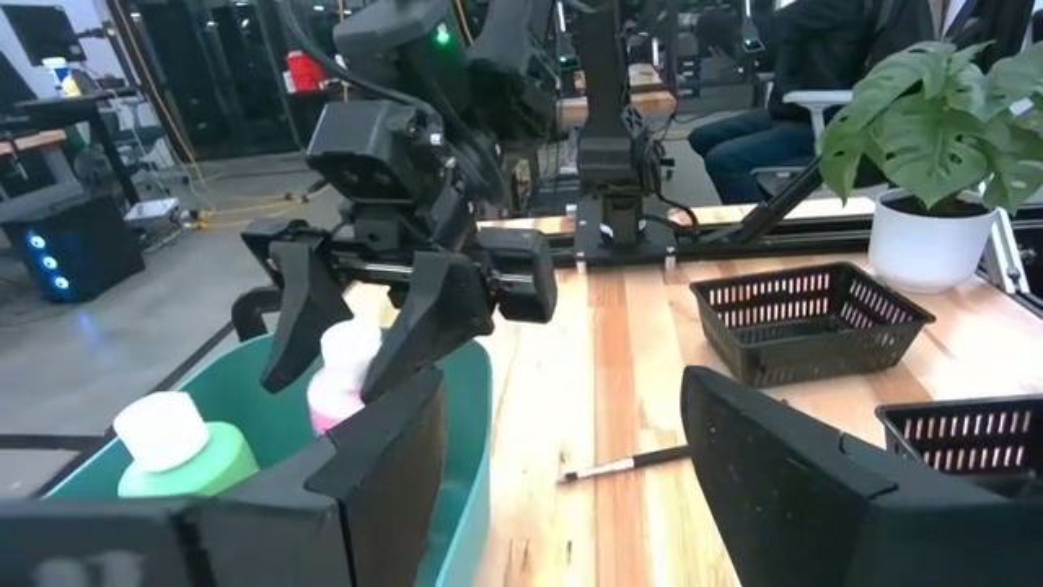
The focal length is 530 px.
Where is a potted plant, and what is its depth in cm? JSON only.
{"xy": [929, 121], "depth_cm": 42.4}
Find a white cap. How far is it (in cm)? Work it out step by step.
Location: (160, 426)
Edges: (143, 396), (180, 464)
Apparent span = sqrt((180 - 143)^2 + (464 - 396)^2) = 77 px
True span ≈ 3.2 cm
Distance = focal length * true span / apparent span = 530 * 3.2 / 77 = 22.0 cm
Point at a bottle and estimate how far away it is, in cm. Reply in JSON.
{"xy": [189, 454], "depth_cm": 21.8}
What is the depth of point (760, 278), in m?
0.491
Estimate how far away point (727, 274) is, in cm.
60.9
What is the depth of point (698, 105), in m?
2.310
